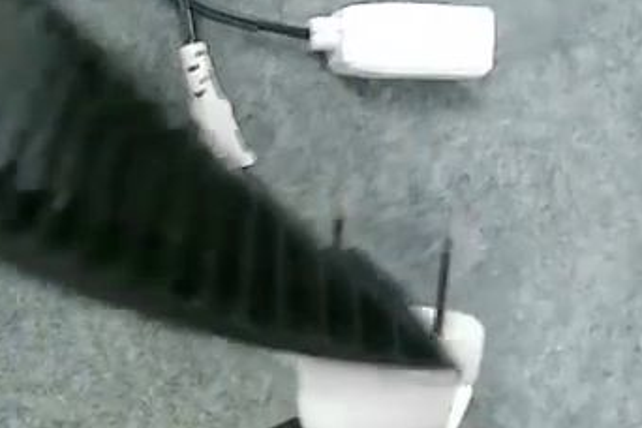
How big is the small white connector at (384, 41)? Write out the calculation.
Actual span: about 5.8 cm
Endpoints: (310, 41), (494, 41)
Span in pixels = 494 - 310 = 184 px
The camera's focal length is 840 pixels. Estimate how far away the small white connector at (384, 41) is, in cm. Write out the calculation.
Depth = focal length * actual span / span in pixels = 840 * 5.8 / 184 = 26.5 cm
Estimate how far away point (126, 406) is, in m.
0.26
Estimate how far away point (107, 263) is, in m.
0.07
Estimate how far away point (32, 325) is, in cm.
25.1
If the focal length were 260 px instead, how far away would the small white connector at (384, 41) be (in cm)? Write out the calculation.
Depth = focal length * actual span / span in pixels = 260 * 5.8 / 184 = 8.2 cm
